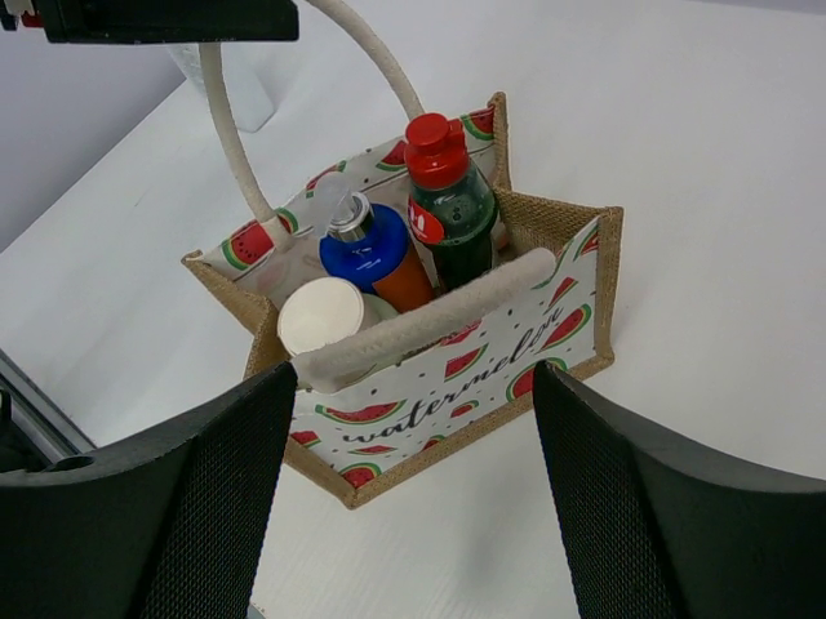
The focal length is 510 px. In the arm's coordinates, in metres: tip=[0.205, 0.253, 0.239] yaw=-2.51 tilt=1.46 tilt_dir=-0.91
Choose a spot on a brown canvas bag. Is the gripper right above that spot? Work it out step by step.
Brown canvas bag: pixel (439, 388)
Where the gripper would land: (506, 513)
Offset right in the picture ≈ -0.018 m
Offset up in the picture ≈ 0.045 m
Picture right, in the arm's axes = (cos(yaw), sin(yaw)) = (cos(-2.51), sin(-2.51)) = (-0.807, -0.590)
Picture up, in the arm's axes = (-sin(yaw), cos(yaw)) = (0.590, -0.807)
Move = offset right * picture right + offset up * picture up = -0.018 * (-0.807, -0.590) + 0.045 * (0.590, -0.807) = (0.041, -0.026) m
Goal = tip + move = (0.205, 0.253) + (0.041, -0.026) = (0.246, 0.227) m
Length of the move = sqrt(0.041^2 + (-0.026)^2) = 0.049 m
Lined up (within 0.02 m)? 0.049 >= 0.02, so no
